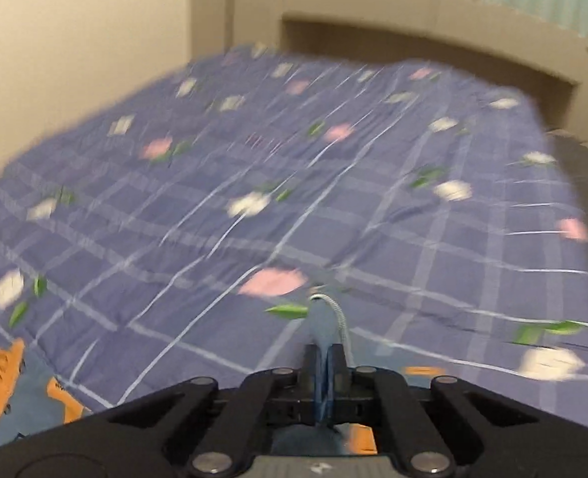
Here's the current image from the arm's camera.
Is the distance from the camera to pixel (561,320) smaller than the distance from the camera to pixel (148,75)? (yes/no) yes
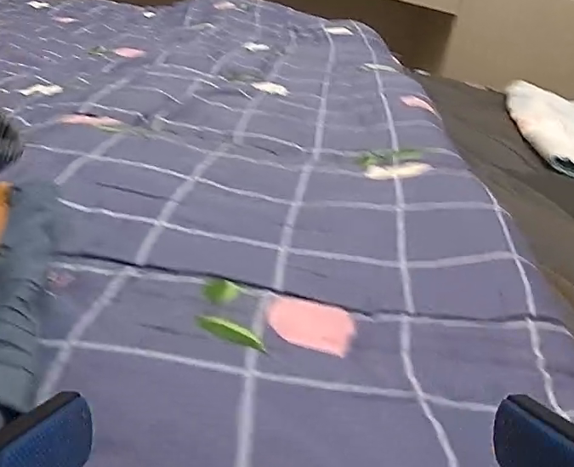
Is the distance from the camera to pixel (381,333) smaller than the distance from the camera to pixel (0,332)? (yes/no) no
